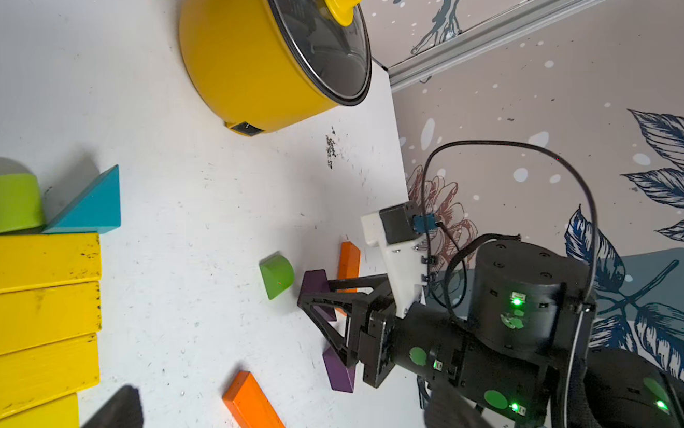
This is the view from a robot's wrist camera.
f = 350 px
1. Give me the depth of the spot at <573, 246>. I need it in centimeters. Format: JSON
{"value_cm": 66.2}
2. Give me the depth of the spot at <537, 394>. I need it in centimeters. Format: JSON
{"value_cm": 28.2}
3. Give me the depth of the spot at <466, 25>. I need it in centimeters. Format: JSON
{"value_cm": 74.2}
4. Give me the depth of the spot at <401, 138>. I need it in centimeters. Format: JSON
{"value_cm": 85.2}
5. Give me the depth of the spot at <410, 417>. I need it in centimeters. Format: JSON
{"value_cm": 58.6}
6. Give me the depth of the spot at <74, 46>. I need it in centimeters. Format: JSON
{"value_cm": 22.5}
